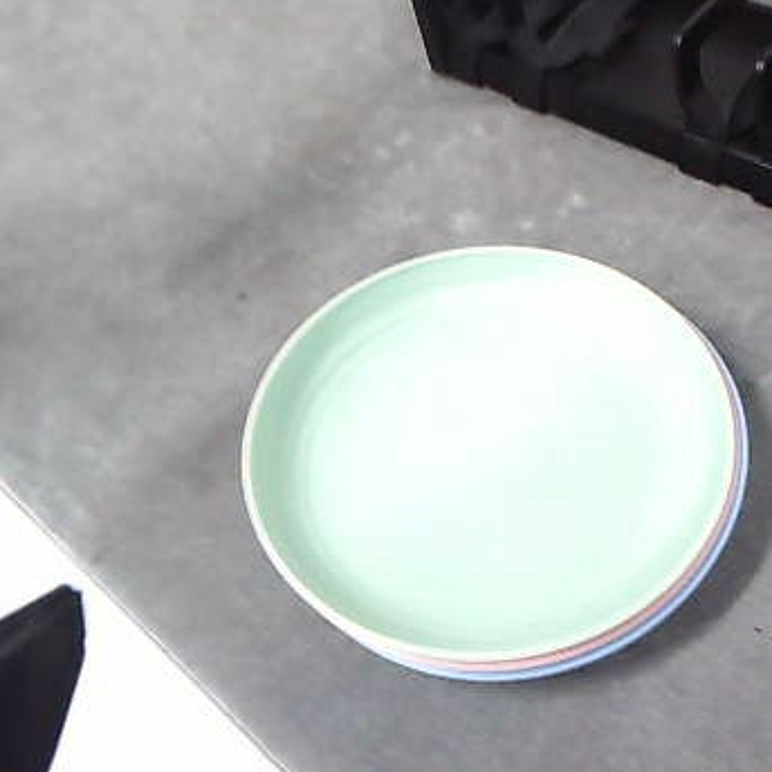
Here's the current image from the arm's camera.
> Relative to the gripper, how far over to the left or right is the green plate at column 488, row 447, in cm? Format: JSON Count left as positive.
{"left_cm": -1.7}
